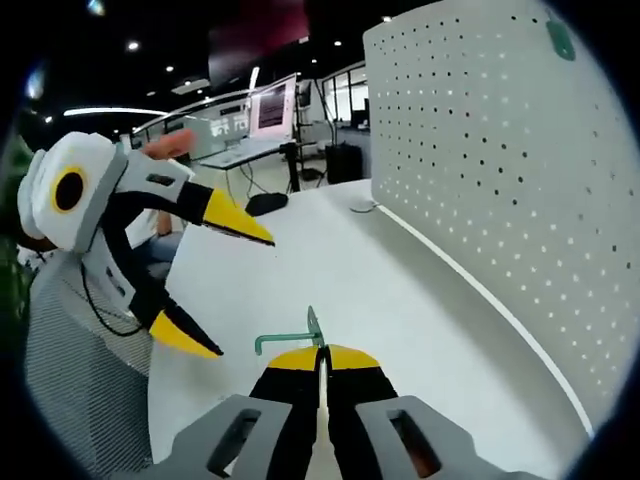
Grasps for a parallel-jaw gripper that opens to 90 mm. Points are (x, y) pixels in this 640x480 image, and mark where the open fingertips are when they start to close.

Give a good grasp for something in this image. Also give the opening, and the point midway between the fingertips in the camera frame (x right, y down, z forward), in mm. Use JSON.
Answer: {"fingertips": [[281, 359], [284, 332]], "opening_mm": 29, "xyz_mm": [-37, 90, 178]}

